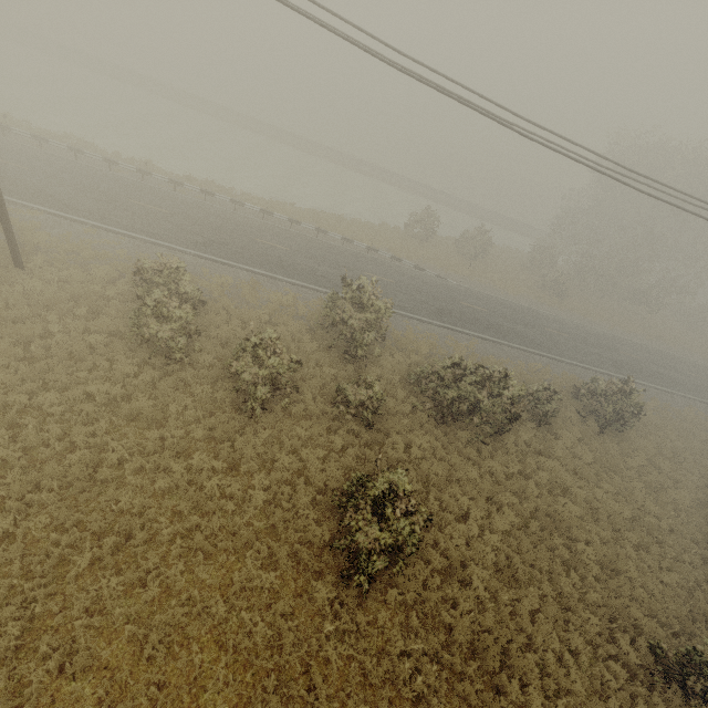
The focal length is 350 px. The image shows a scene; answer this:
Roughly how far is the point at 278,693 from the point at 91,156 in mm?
29081

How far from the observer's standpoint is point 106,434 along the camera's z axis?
420 inches

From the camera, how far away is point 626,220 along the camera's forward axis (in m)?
33.4

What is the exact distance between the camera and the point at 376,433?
13805 millimetres

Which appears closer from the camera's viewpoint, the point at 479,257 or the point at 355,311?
the point at 355,311

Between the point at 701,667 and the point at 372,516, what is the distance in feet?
31.8

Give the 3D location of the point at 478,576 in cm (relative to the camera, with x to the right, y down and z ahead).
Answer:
(382, 684, 1087)

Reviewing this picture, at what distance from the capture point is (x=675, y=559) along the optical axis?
559 inches

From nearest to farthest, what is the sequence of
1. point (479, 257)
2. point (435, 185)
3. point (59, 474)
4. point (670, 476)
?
point (59, 474), point (670, 476), point (479, 257), point (435, 185)

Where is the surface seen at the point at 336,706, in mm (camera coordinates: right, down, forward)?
(-380, 7803, 7840)

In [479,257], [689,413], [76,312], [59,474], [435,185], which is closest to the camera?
[59,474]

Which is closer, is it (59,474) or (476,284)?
(59,474)

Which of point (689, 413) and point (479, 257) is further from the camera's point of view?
point (479, 257)

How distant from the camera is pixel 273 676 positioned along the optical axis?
7355 mm

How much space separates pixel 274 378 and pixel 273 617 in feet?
21.6

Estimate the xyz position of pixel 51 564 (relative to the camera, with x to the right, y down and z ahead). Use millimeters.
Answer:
(-6701, 4667, 7840)

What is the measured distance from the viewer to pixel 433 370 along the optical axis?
1570 cm

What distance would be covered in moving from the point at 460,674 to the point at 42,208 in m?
25.4

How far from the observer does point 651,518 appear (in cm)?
1501
